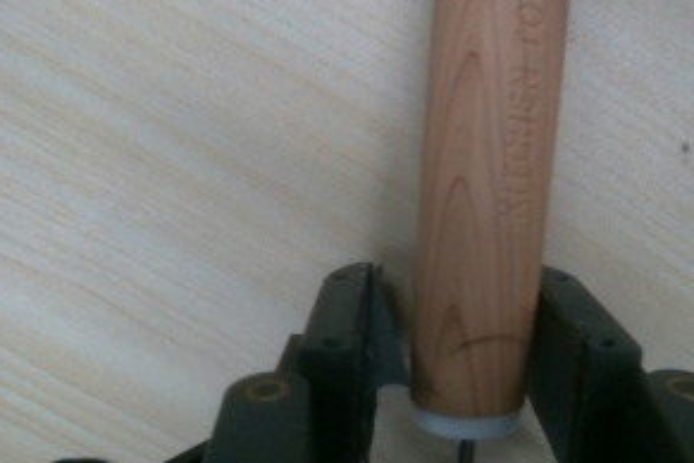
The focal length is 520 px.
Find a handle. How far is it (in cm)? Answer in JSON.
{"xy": [497, 20], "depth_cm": 7.3}
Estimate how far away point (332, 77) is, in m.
0.11
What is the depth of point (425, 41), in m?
0.10
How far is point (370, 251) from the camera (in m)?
0.12
